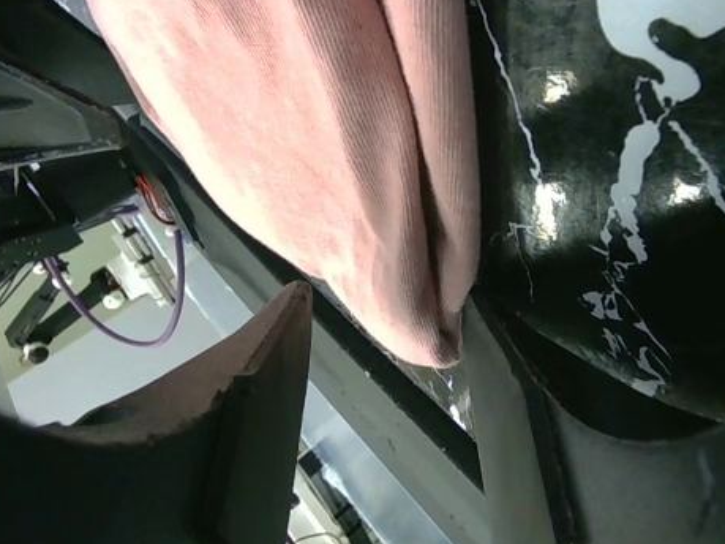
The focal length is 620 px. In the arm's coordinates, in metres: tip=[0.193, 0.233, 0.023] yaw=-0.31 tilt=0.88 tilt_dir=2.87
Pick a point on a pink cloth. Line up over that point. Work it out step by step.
Pink cloth: pixel (240, 57)
Spot straight below the gripper: (386, 296)
Gap right in the image ≈ -0.035 m
Gap up in the image ≈ 0.052 m
Image right, in the arm's axes = (cos(yaw), sin(yaw)) = (cos(-0.31), sin(-0.31)) = (0.952, -0.305)
Image up, in the arm's axes = (-sin(yaw), cos(yaw)) = (0.305, 0.952)
Move = gap right × image right + gap up × image up = -0.035 × (0.952, -0.305) + 0.052 × (0.305, 0.952) = (-0.017, 0.060) m
Goal = tip + move = (0.193, 0.233) + (-0.017, 0.060) = (0.176, 0.293) m
Distance to move = √((-0.017)² + 0.060²) = 0.062 m
Lined up before the move (within 0.02 m)? 0.062 ≥ 0.02, so no
